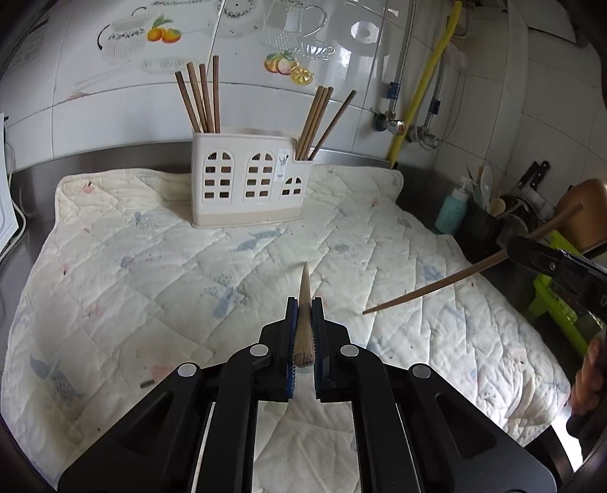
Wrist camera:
Please tell me the depth of the spot at (181, 164) as seen from the camera. Answer in cm. Leave out the unit.
Answer:
35.1
Farther one, the spot at (360, 231) or the spot at (305, 385)?
Answer:
spot at (360, 231)
Find the distance between the spot at (360, 62) and the camera. Answer in cm. Leave out the unit.
Answer:
37.3
Depth reading at the spot at (321, 129), in cm? Leave out the unit.
Answer:
44.3
How far is the spot at (338, 137) from me, looking through this camera, in cm? Leave out the unit.
Answer:
47.0
What's the depth of the spot at (158, 348) in this frame, in cm? Leave out the unit.
Answer:
16.1
